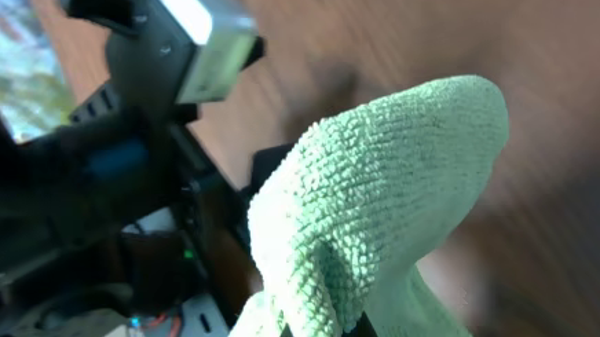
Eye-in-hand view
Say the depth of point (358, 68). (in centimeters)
Roughly 35.8 centimeters.
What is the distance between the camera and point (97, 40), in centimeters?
Roughly 48.5 centimeters.
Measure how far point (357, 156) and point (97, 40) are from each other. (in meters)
Roughly 0.473 meters.
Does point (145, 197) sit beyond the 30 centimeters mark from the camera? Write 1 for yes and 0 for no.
0
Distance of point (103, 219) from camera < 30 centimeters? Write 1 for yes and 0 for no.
1
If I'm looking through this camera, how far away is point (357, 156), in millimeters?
Roughly 92 millimeters.
